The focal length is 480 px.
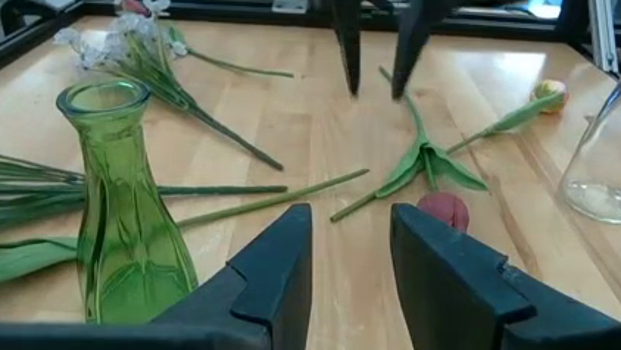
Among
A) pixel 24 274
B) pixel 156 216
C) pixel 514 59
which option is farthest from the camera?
pixel 514 59

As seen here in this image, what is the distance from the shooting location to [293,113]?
1.529ft

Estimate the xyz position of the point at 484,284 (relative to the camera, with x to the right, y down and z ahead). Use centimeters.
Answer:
(2.5, 1.5, 6.8)

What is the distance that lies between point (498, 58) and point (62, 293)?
588 mm

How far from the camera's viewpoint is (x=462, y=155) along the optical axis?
418 mm

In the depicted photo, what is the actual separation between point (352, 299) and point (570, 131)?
12.83 inches

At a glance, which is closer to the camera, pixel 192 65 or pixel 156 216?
pixel 156 216

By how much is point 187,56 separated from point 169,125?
0.182m

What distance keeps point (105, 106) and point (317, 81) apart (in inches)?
14.37

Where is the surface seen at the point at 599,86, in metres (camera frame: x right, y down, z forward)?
(0.356, -0.110, 0.580)

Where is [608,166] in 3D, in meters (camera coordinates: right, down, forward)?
(0.219, -0.006, 0.349)

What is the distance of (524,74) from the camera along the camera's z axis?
59.8 cm

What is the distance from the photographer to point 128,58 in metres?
0.501

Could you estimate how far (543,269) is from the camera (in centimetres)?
30.3

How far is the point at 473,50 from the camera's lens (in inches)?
25.91

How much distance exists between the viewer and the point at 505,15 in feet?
2.470

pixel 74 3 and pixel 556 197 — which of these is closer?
pixel 556 197

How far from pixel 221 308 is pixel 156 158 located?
1.129ft

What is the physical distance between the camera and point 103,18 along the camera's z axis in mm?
684

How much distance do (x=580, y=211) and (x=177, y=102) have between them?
14.14 inches

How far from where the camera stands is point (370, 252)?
30.6cm

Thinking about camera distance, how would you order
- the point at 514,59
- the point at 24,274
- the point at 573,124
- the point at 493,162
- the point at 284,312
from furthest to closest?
1. the point at 514,59
2. the point at 573,124
3. the point at 493,162
4. the point at 24,274
5. the point at 284,312

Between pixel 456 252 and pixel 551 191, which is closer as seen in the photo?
pixel 456 252
